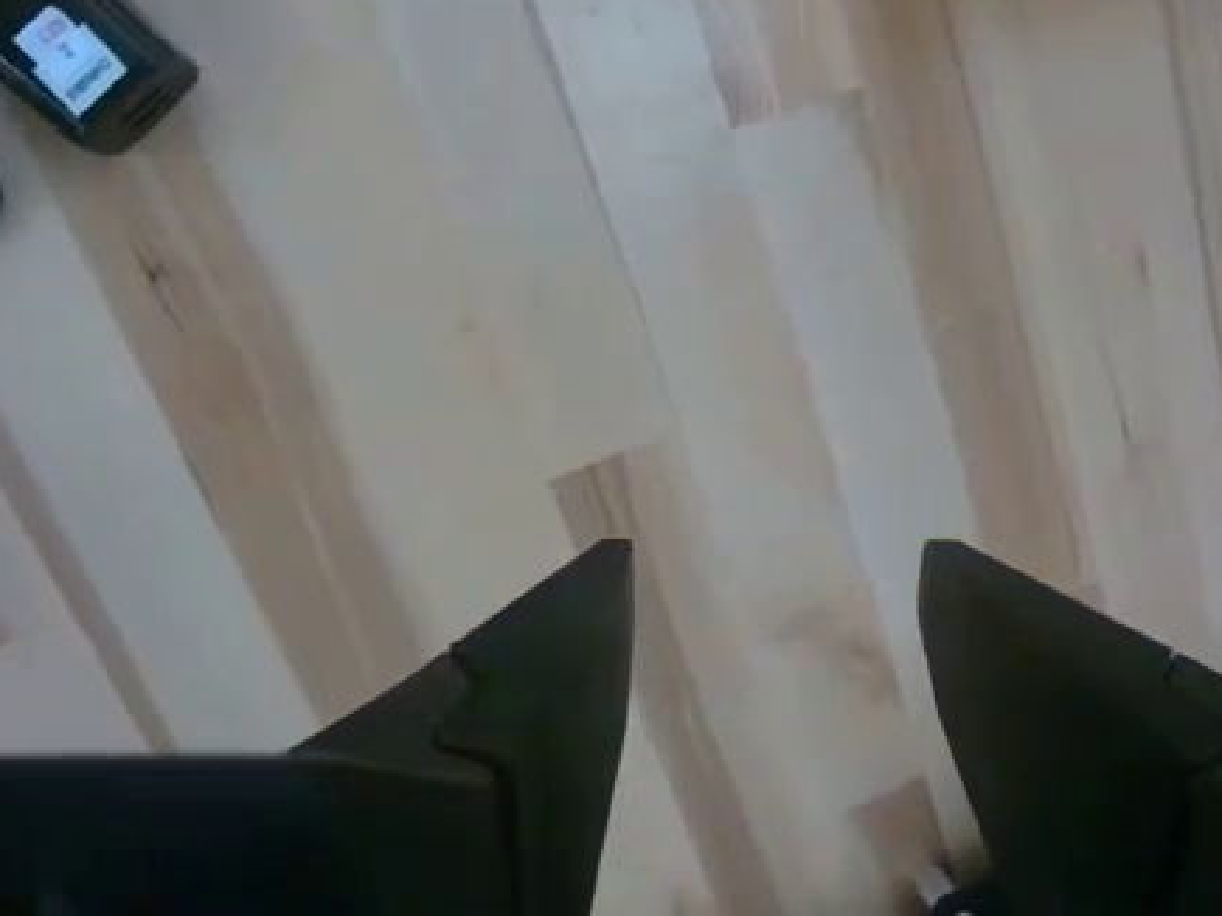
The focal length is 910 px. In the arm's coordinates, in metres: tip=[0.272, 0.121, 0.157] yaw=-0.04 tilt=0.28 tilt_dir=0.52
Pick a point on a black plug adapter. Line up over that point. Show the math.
Black plug adapter: at (32, 15)
Going straight down, the gripper lands at: (593, 360)
Offset right in the image ≈ -0.126 m
Offset up in the image ≈ 0.085 m
Image right, in the arm's axes = (cos(yaw), sin(yaw)) = (cos(-0.04), sin(-0.04)) = (0.999, -0.040)
Image up, in the arm's axes = (-sin(yaw), cos(yaw)) = (0.040, 0.999)
Move = offset right × image right + offset up × image up = -0.126 × (0.999, -0.040) + 0.085 × (0.040, 0.999) = (-0.122, 0.090) m
Goal = tip + move = (0.272, 0.121) + (-0.122, 0.090) = (0.150, 0.211) m
Distance to move = √((-0.122)² + 0.090²) = 0.152 m
Lined up before the move (within 0.02 m)? 0.152 ≥ 0.02, so no
